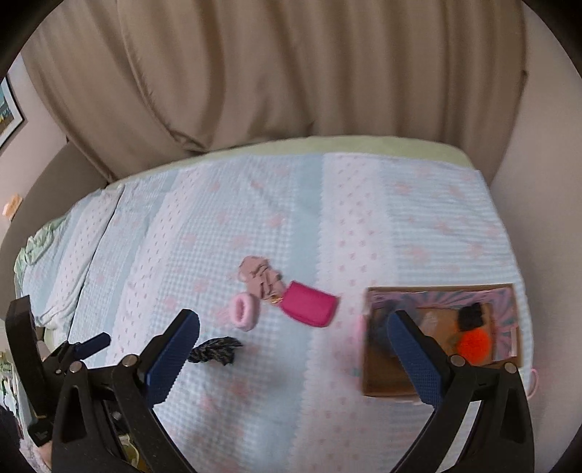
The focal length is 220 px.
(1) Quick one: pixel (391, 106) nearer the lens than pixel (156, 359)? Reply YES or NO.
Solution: NO
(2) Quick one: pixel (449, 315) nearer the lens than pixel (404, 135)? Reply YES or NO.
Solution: YES
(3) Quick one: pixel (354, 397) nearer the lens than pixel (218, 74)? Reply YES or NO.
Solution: YES
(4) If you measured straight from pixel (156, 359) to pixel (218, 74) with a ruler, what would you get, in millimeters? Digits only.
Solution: 789
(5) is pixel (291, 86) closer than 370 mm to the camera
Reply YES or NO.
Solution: NO
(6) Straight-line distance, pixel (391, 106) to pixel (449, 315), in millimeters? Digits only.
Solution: 659
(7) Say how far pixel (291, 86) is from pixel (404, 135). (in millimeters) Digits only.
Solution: 443
